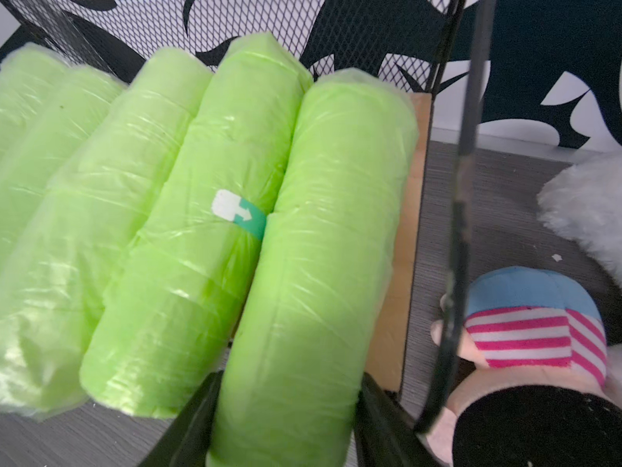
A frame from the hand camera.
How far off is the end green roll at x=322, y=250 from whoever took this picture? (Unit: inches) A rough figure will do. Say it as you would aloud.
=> Three inches.
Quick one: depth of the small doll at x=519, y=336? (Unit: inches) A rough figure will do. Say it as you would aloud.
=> Eight inches.
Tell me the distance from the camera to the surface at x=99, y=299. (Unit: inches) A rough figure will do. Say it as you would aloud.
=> Four inches.
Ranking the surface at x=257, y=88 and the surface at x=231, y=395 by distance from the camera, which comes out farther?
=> The surface at x=257, y=88.
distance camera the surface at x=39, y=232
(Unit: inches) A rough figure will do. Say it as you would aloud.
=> Four inches.
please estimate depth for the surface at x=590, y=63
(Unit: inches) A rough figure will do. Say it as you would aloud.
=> Ten inches.
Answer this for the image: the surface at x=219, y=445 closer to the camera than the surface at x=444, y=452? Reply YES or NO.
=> YES.
